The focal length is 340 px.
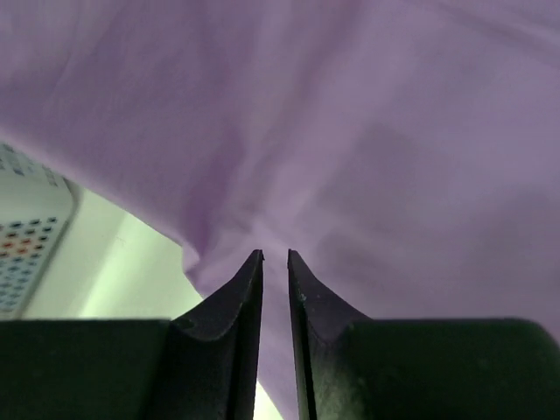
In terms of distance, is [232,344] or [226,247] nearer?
[232,344]

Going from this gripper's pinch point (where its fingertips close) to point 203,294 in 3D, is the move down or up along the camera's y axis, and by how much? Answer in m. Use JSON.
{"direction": "down", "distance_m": 0.030}

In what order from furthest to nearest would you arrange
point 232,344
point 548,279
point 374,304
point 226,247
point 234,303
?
point 226,247 > point 374,304 > point 548,279 > point 234,303 > point 232,344

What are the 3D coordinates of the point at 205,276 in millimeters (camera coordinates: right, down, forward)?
(-45, 40, 208)

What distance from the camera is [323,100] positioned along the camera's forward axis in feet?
0.590

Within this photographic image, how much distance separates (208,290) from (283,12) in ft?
0.538

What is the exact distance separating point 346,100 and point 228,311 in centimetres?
12.9

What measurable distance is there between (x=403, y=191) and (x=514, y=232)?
4.6 cm

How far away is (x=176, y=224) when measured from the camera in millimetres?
213

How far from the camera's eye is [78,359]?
32mm

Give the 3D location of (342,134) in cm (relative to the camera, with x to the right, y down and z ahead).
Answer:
(3.3, -3.9, 17.4)

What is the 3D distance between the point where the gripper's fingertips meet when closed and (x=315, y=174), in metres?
0.055

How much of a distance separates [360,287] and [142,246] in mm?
166

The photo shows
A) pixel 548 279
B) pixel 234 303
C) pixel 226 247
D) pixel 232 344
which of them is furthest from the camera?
pixel 226 247

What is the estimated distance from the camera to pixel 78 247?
0.298 meters

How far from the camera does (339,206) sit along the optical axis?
0.563 ft

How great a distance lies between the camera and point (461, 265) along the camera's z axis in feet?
0.467

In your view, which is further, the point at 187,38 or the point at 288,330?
the point at 187,38

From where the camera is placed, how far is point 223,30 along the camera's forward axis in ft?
0.668

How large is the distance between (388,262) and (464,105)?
7.7cm

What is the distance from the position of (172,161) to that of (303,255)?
10.3 cm

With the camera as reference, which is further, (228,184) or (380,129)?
(228,184)

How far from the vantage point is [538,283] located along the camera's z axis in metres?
0.128

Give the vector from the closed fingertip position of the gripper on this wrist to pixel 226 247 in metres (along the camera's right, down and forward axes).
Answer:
(-0.029, 0.001, 0.055)

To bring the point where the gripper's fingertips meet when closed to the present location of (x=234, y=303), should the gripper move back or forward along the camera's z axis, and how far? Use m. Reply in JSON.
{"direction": "back", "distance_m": 0.059}

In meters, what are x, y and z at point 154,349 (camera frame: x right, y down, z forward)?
(-0.012, 0.013, 0.033)

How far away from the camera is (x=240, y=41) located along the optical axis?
0.658ft
